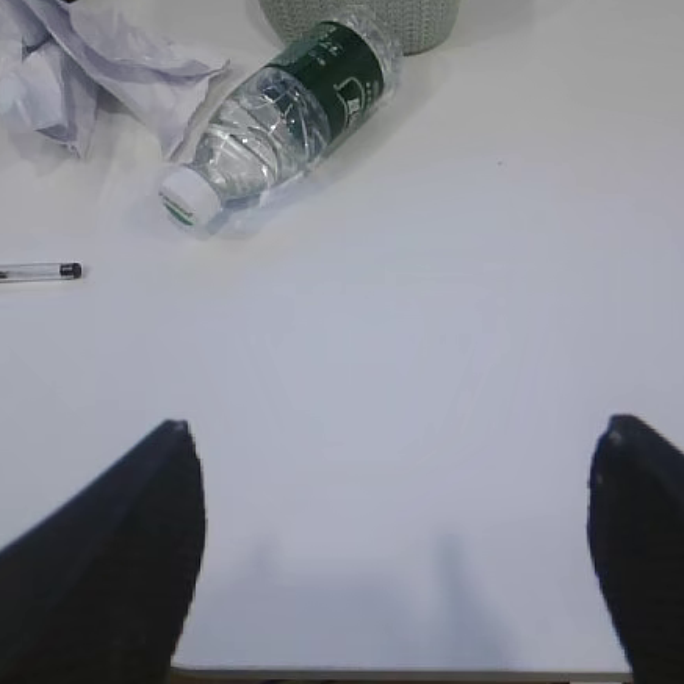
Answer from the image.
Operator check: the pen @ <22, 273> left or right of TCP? left
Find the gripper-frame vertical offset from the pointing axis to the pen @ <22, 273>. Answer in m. It's 0.101 m down.
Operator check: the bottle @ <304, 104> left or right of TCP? left
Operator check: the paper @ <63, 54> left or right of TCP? left
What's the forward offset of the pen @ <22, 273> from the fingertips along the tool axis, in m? 0.300 m along the approach axis.
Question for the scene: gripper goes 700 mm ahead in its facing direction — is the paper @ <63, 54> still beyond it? No.
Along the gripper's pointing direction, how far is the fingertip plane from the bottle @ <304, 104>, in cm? That'd be 34.0 cm.
